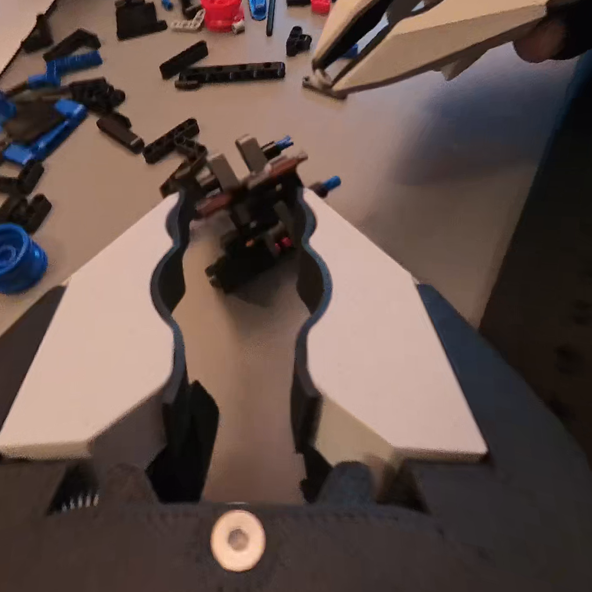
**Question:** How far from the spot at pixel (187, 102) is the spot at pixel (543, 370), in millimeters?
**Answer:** 237 millimeters

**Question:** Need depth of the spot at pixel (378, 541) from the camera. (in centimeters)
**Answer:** 5.5 centimeters

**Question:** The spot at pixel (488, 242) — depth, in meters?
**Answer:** 0.215 meters

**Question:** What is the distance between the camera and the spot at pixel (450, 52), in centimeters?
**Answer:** 13.4 centimeters

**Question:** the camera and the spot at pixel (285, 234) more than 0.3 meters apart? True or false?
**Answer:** false

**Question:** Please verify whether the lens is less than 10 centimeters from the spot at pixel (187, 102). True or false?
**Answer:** false

